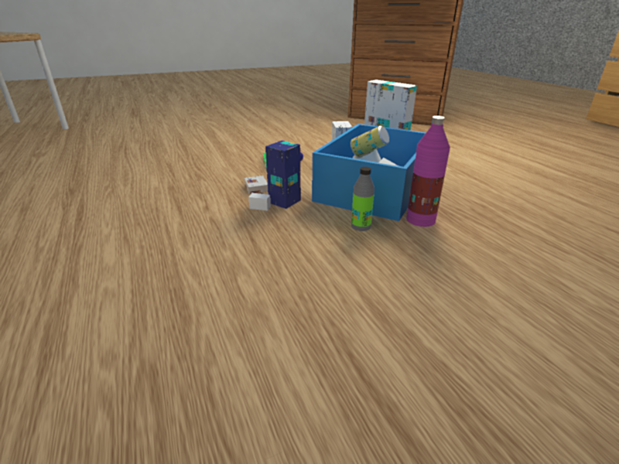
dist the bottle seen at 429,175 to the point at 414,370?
57 centimetres
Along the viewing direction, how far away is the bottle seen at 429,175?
104 centimetres
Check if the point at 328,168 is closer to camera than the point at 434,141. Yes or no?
No
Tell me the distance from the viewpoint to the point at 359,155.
134 centimetres
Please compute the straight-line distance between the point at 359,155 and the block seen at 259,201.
40 centimetres
